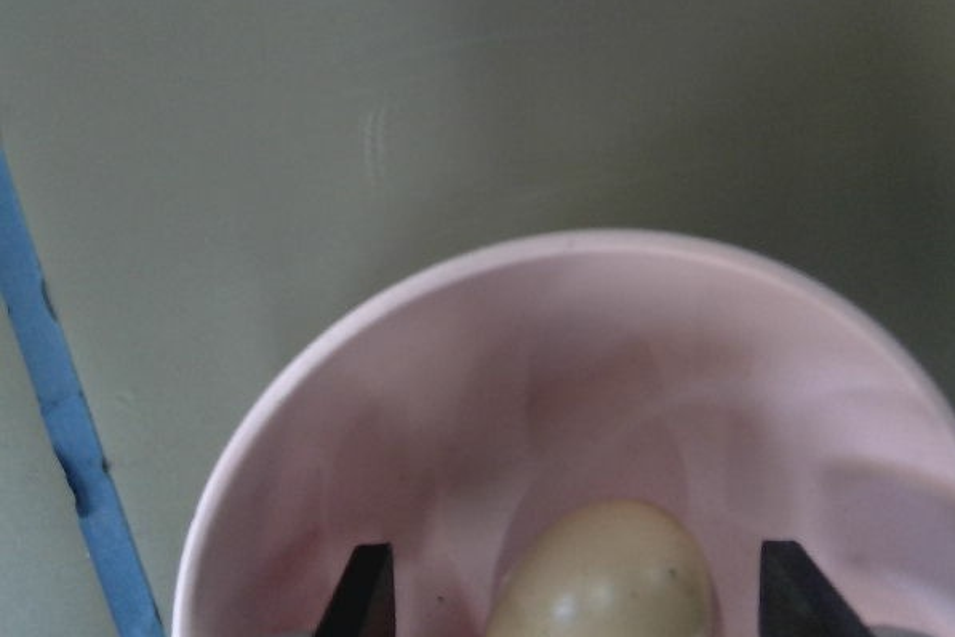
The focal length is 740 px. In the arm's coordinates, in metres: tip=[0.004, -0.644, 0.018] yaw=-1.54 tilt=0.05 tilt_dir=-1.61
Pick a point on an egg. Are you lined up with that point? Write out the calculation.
Egg: pixel (602, 608)
Where the gripper would land: (573, 572)
Gap right in the picture ≈ 0.003 m
Gap up in the picture ≈ 0.001 m
Picture right, in the arm's axes = (cos(yaw), sin(yaw)) = (cos(-1.54), sin(-1.54)) = (0.031, -1.000)
Picture up, in the arm's axes = (-sin(yaw), cos(yaw)) = (1.000, 0.031)
Move = gap right * picture right + gap up * picture up = 0.003 * (0.031, -1.000) + 0.001 * (1.000, 0.031) = (0.001, -0.003) m
New position = tip + move = (0.004, -0.644) + (0.001, -0.003) = (0.005, -0.647) m
Length of the move = sqrt(0.001^2 + (-0.003)^2) = 0.003 m
Lined up (within 0.02 m)? 0.003 < 0.02, so yes
